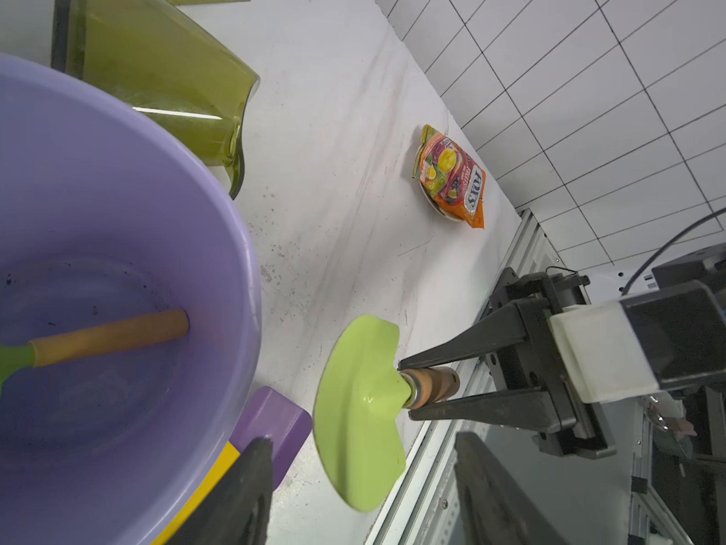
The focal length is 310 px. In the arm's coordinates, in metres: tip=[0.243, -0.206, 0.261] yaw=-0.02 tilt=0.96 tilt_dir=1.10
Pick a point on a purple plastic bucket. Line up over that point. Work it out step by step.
Purple plastic bucket: at (71, 224)
Going straight down, the gripper lands at: (323, 439)
Offset right in the picture: about -0.126 m
Offset up in the picture: about 0.121 m
Picture right, in the arm's axes = (cos(yaw), sin(yaw)) = (cos(-0.02), sin(-0.02)) = (1.000, -0.020)
Picture up, in the arm's axes = (-sin(yaw), cos(yaw)) = (0.020, 1.000)
Move = offset right * picture right + offset up * picture up = -0.126 * (1.000, -0.020) + 0.121 * (0.020, 1.000) = (-0.124, 0.124) m
Target = tip + move = (0.243, -0.206) + (-0.124, 0.124) = (0.119, -0.082) m
Length of the move = sqrt((-0.124)^2 + 0.124^2) = 0.175 m
Already lined up (within 0.02 m)? 0.175 >= 0.02, so no
